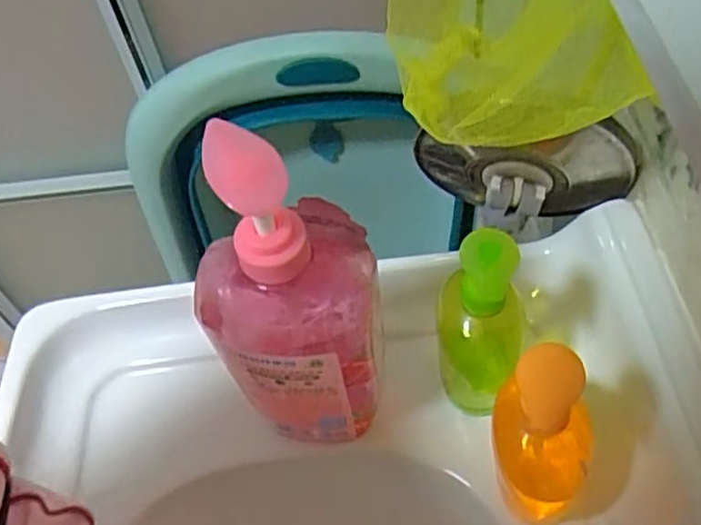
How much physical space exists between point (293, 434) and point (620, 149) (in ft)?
0.988

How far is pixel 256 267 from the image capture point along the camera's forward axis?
339mm

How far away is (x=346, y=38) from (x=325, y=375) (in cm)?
43.8

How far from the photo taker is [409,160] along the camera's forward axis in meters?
0.926

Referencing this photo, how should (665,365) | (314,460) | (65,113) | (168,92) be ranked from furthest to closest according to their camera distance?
(65,113), (168,92), (314,460), (665,365)

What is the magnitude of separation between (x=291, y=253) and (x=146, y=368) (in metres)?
0.268

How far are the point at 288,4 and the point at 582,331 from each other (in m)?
0.633

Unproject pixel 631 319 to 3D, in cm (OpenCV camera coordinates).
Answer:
(19.2, 3.9, 47.4)

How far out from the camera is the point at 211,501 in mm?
509

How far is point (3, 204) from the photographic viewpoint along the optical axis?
982mm

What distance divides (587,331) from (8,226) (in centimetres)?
83.7

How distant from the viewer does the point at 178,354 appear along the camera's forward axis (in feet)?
1.818

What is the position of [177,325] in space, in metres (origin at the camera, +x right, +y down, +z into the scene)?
(-0.135, 0.049, 0.551)

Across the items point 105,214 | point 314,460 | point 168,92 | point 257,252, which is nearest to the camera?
point 257,252

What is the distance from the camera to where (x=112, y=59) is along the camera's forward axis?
80.3 centimetres

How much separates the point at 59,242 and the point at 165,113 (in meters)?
0.336

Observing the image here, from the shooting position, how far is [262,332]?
0.417 m

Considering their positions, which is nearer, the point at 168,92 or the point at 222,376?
the point at 222,376

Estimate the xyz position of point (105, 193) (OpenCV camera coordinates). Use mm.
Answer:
(-333, -95, 967)

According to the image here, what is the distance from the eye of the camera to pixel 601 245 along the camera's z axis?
1.687 ft

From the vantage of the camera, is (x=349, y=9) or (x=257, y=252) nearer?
(x=257, y=252)

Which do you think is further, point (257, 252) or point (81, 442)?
point (81, 442)

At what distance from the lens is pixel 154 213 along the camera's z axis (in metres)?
0.975
